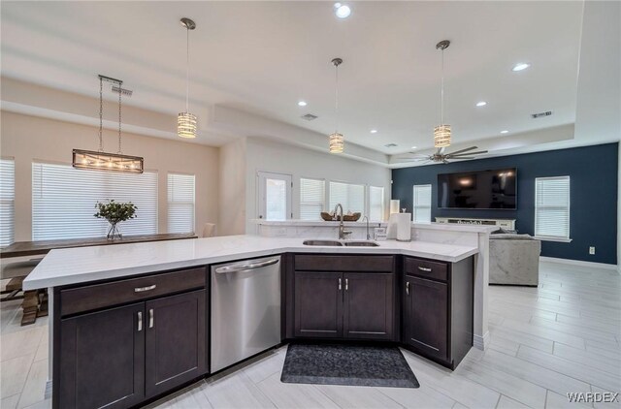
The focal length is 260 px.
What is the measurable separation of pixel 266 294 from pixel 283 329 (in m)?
0.42

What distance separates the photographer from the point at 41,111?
387 cm

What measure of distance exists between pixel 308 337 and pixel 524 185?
709cm

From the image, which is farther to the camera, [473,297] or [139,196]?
[139,196]

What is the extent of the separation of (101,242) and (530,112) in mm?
7390

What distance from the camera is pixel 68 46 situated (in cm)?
272

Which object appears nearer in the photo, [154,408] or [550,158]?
[154,408]

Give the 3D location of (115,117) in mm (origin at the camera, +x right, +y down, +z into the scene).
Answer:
(-3212, -1434, 4262)

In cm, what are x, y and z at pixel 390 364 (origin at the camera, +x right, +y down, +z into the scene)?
(67, 134, 215)

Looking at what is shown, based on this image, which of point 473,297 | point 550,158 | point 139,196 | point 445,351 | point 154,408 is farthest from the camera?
point 550,158

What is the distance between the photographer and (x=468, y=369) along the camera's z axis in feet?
6.86

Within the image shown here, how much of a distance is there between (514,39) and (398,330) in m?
3.04

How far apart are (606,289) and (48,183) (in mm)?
9179

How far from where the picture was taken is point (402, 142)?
6.87 m

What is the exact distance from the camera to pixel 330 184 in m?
6.96

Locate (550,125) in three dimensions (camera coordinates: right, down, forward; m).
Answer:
(4.97, -1.64, 5.34)

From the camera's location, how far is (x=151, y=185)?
17.5 ft

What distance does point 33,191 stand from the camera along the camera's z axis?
413cm

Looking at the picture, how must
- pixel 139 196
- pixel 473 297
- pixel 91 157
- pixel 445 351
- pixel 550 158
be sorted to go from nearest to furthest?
pixel 445 351, pixel 473 297, pixel 91 157, pixel 139 196, pixel 550 158

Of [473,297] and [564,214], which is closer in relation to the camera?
[473,297]

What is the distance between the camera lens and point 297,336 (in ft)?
7.81

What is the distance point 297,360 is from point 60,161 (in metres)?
5.05

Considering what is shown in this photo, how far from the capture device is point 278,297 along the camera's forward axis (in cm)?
233
